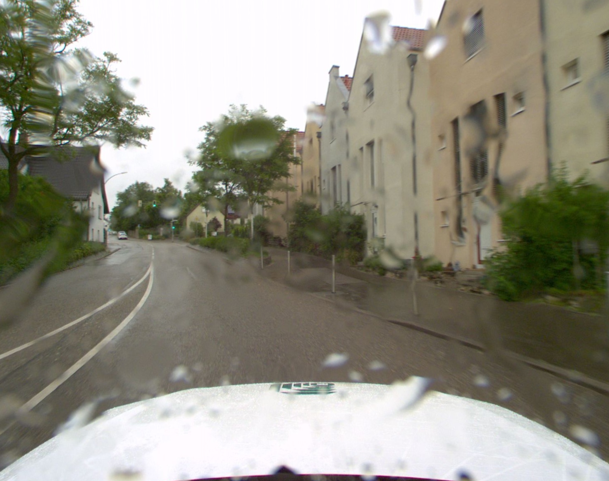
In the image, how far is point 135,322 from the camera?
733 cm

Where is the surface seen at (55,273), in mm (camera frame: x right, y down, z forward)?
(-10902, 1432, 17364)

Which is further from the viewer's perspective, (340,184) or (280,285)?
(340,184)

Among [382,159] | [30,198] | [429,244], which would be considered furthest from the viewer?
[30,198]

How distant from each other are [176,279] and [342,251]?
7.02m

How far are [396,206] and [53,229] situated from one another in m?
25.5

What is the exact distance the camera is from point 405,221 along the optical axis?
1411cm

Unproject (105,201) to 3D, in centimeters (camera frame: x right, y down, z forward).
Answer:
(-2010, -393, 3996)

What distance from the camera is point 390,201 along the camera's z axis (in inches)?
588

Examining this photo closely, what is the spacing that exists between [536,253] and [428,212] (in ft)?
21.7

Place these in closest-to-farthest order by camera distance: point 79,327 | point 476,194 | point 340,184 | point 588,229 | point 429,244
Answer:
1. point 79,327
2. point 588,229
3. point 476,194
4. point 429,244
5. point 340,184

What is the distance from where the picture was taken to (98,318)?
776cm

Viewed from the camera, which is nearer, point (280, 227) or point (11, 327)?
point (11, 327)

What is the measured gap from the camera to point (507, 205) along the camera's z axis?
843 centimetres

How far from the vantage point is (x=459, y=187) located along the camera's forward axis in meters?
13.2

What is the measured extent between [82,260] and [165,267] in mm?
7411

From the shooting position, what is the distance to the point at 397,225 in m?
14.4

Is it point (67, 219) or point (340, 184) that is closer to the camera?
point (340, 184)

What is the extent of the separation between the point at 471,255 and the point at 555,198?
4.74m

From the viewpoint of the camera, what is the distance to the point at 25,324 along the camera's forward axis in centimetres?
735

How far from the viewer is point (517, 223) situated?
7.90 metres

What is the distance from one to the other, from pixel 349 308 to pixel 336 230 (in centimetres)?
989

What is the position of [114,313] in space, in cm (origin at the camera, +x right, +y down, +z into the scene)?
(-392, 148, 820)
